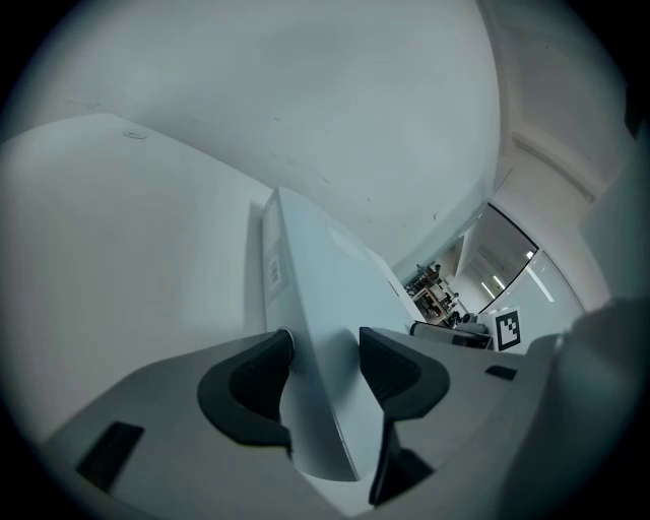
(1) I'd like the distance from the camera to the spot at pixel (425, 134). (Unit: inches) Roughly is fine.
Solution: 22 inches or so.
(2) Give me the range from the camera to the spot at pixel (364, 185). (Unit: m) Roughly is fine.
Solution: It's about 0.68 meters away.
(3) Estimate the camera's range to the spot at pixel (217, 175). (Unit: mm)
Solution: Roughly 298 millimeters.
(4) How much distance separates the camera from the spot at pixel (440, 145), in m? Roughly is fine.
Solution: 0.62 meters from the camera.
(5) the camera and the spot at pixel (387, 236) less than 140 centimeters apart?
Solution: Yes.
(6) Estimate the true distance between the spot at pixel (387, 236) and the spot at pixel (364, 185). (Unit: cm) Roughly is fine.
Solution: About 48 centimeters, straight-line.
